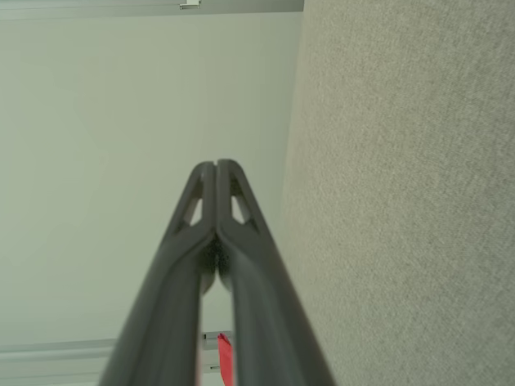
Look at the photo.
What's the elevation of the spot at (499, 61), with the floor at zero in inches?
0.0 inches
